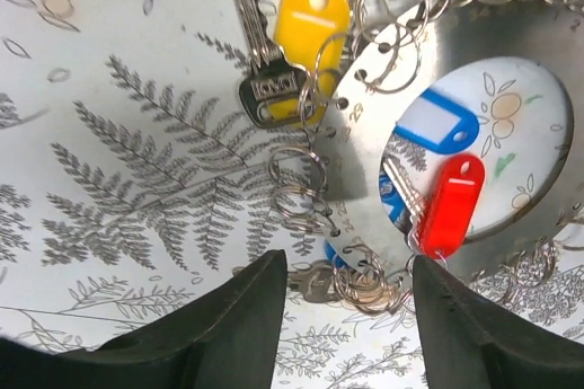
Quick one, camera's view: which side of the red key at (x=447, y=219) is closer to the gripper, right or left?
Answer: left
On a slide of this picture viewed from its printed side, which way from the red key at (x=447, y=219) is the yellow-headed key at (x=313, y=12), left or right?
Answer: left
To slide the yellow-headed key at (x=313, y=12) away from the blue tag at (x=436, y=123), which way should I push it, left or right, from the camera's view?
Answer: left
